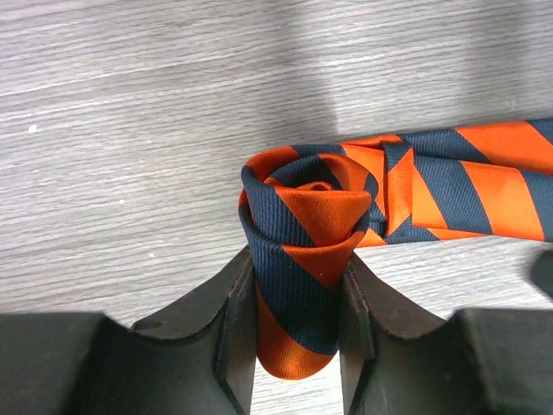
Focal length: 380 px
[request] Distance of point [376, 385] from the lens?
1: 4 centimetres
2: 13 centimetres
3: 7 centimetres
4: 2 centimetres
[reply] 3
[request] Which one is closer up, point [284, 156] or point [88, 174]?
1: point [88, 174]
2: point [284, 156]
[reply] 2
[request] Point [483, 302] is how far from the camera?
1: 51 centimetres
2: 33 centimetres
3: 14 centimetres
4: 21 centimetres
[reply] 4
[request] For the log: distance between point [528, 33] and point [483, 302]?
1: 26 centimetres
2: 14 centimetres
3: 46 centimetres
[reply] 2
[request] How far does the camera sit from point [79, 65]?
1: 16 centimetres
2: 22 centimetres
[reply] 1
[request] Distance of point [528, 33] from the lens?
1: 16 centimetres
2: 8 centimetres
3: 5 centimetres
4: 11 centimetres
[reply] 1
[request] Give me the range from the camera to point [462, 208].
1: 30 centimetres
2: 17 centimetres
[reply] 2
